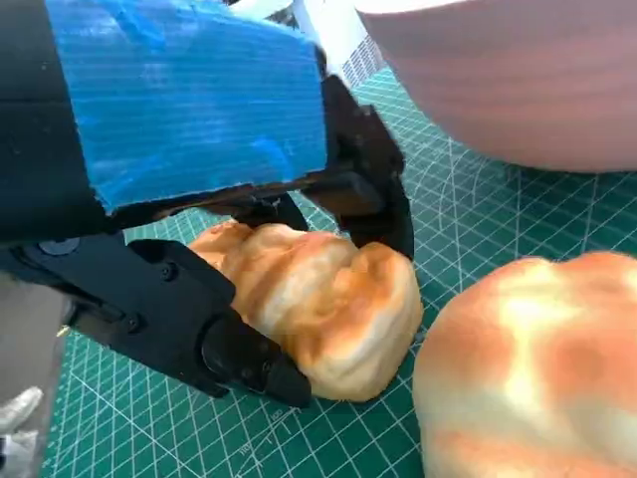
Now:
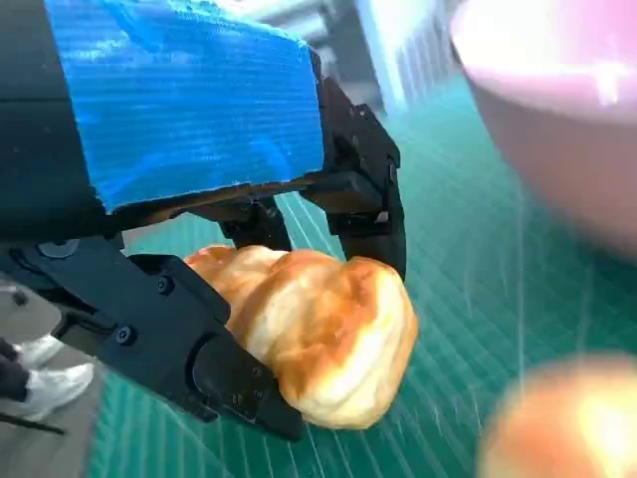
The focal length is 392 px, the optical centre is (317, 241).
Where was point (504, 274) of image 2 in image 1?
[445, 213]
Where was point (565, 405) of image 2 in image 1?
[489, 282]
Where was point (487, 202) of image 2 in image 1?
[425, 158]
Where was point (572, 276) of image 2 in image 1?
[505, 202]
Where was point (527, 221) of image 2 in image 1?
[461, 166]
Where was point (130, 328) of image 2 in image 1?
on the gripper
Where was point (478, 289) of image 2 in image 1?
[423, 230]
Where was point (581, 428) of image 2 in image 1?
[500, 291]
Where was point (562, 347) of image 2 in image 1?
[501, 260]
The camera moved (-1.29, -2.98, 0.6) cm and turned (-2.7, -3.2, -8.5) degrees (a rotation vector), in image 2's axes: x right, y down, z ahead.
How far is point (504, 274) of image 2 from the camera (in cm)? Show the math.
Match in image 1: (445, 213)
Lens distortion: small
With the camera's turn undone = (445, 213) rotated by (2.7, 3.2, 8.5) degrees = (474, 215)
Parallax in y = 215 - 274 = -59 px
Pixels from centre = 215 - 241 = -26 px
Depth = (focal length * move down - pixels from centre * move ahead) / parallax = (392 * (-2.98) - (-26) * 0.6) / (-59) = (-1168.16 - (-15.6)) / (-59) = -1152.56 / (-59) = 19.5 cm
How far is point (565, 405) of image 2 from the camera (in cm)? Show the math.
Match in image 1: (489, 282)
Lens distortion: small
With the camera's turn undone = (489, 282) rotated by (2.7, 3.2, 8.5) degrees = (508, 291)
Parallax in y = 291 - 405 = -114 px
Pixels from centre = 291 - 241 = 50 px
Depth = (focal length * move down - pixels from centre * move ahead) / parallax = (392 * (-2.98) - 50 * 0.6) / (-114) = (-1168.16 - 30) / (-114) = -1198.16 / (-114) = 10.5 cm
